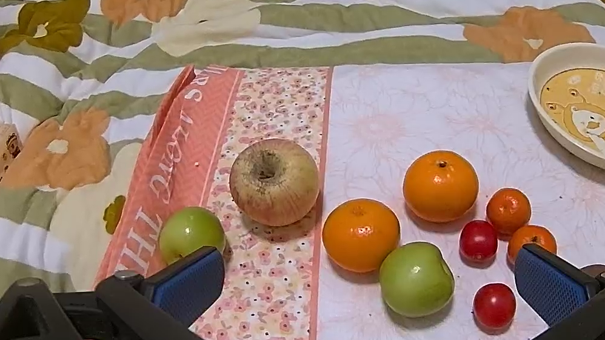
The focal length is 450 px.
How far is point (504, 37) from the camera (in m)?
0.865
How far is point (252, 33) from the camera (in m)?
0.903
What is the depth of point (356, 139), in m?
0.446
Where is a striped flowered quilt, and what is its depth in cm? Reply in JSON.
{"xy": [96, 36], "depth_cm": 91.6}
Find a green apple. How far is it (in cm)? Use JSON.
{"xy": [415, 274], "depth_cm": 29.4}
